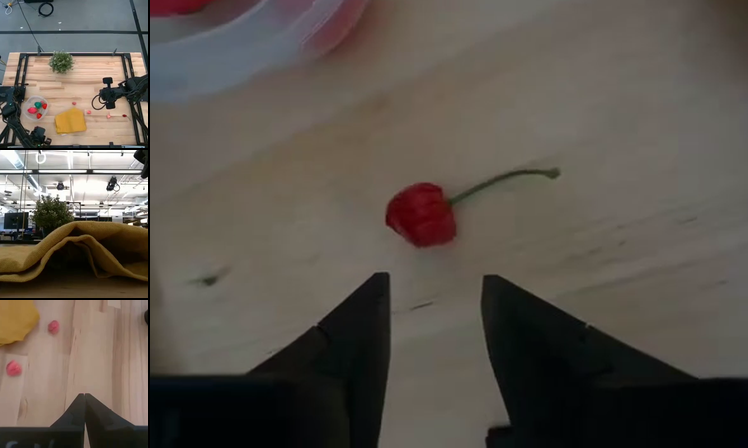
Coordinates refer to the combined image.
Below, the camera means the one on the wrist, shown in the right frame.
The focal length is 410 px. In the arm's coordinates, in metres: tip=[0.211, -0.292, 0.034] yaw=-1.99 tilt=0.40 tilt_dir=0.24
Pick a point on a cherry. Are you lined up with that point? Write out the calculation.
Cherry: pixel (420, 213)
Going straight down, the gripper lands at: (453, 271)
Error right in the image: about -0.009 m
Error up in the image: about 0.021 m
Image right, in the arm's axes = (cos(yaw), sin(yaw)) = (cos(-1.99), sin(-1.99)) = (-0.407, -0.913)
Image up, in the arm's axes = (-sin(yaw), cos(yaw)) = (0.913, -0.407)
Move = error right * image right + error up * image up = -0.009 * (-0.407, -0.913) + 0.021 * (0.913, -0.407) = (0.023, 0.000) m
Target = tip + move = (0.211, -0.292) + (0.023, 0.000) = (0.234, -0.292) m
Length of the move = sqrt(0.023^2 + 0.000^2) = 0.023 m
Lined up (within 0.02 m)? 0.023 >= 0.02, so no
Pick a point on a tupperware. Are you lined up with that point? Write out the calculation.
Tupperware: pixel (178, 69)
Going straight down, the gripper lands at: (453, 271)
Error right in the image: about -0.088 m
Error up in the image: about 0.070 m
Image right, in the arm's axes = (cos(yaw), sin(yaw)) = (cos(-1.99), sin(-1.99)) = (-0.407, -0.913)
Image up, in the arm's axes = (-sin(yaw), cos(yaw)) = (0.913, -0.407)
Move = error right * image right + error up * image up = -0.088 * (-0.407, -0.913) + 0.070 * (0.913, -0.407) = (0.100, 0.052) m
Target = tip + move = (0.211, -0.292) + (0.100, 0.052) = (0.311, -0.240) m
Length of the move = sqrt(0.100^2 + 0.052^2) = 0.113 m
Lined up (within 0.02 m)? 0.113 >= 0.02, so no
